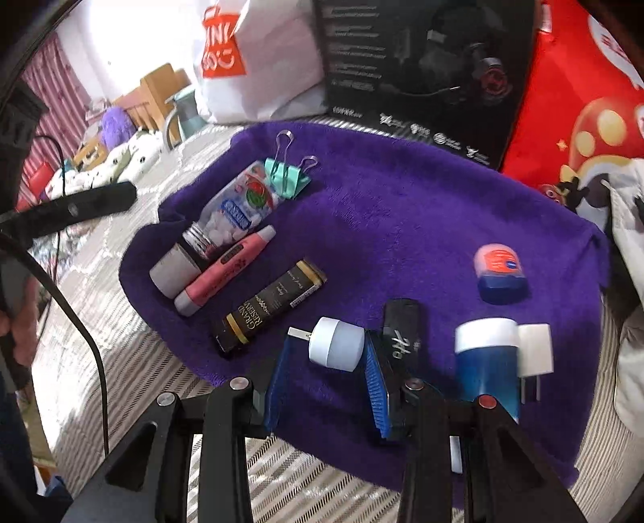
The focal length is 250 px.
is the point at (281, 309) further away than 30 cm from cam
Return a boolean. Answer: False
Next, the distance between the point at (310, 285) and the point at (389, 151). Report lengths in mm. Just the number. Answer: 127
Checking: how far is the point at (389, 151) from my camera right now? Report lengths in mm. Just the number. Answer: 181
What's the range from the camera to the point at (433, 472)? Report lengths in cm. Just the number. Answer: 4.3
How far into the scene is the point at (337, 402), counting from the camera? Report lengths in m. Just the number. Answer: 0.119
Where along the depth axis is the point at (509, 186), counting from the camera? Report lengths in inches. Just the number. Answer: 5.6
